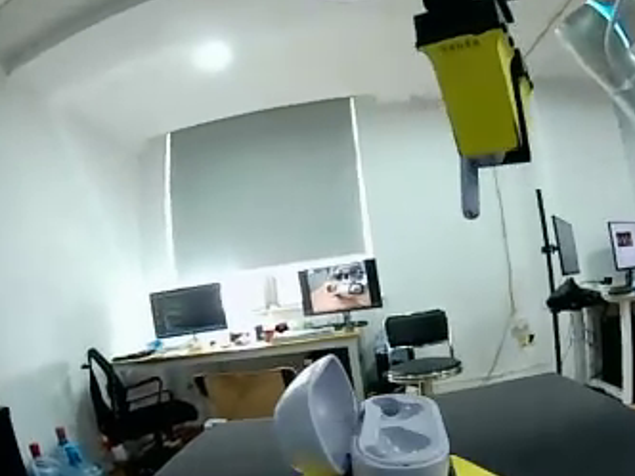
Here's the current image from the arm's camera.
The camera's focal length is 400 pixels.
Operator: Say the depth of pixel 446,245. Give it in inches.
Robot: about 107.8 inches
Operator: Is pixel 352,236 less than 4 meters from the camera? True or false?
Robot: true
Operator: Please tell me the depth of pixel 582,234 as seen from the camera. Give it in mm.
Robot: about 2548 millimeters
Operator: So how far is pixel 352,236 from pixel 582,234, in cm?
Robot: about 173.0 centimeters
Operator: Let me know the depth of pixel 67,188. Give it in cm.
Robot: about 237.2 centimeters
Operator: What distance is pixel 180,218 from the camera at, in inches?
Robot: about 121.7 inches
